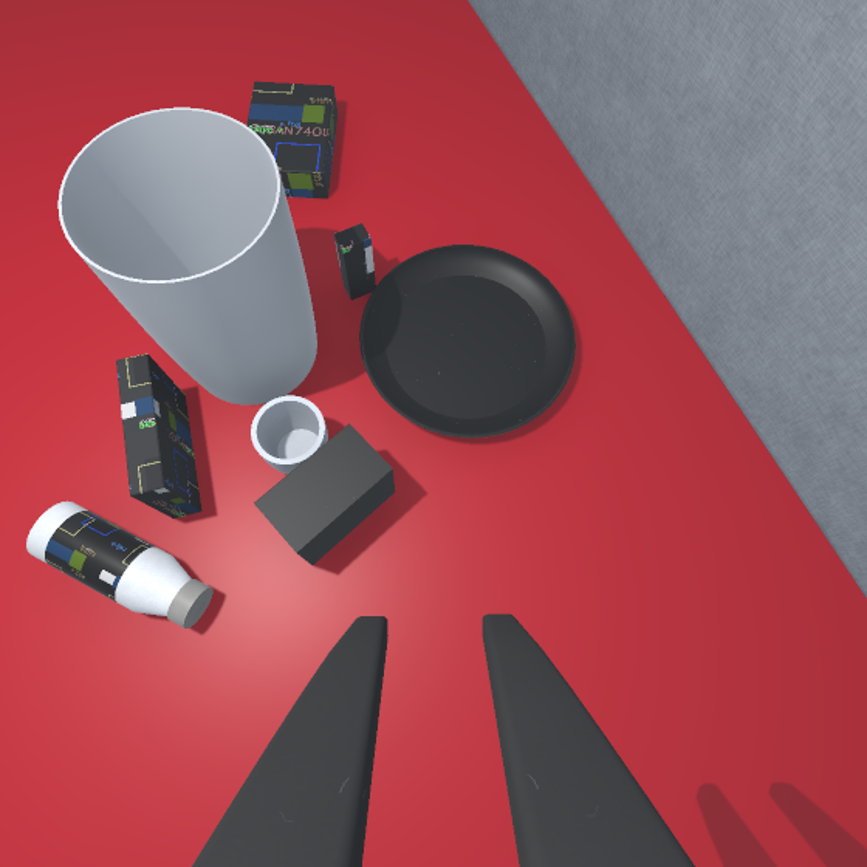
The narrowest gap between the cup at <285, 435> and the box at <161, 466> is 54 millimeters.
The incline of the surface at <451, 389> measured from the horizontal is 0 degrees.
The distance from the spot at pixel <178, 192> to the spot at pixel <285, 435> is 183 millimeters.
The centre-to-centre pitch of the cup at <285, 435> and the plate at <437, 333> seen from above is 160 millimeters.
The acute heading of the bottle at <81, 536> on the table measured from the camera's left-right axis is 26 degrees.
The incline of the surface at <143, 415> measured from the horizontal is 0 degrees.
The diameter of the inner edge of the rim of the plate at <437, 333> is 171 millimeters.
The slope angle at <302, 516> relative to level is 0 degrees.
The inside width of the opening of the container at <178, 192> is 114 millimeters.
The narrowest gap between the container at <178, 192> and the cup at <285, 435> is 20 millimeters.
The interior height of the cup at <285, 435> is 47 millimeters.
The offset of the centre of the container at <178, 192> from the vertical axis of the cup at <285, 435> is 101 millimeters.
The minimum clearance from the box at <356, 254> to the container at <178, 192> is 33 millimeters.
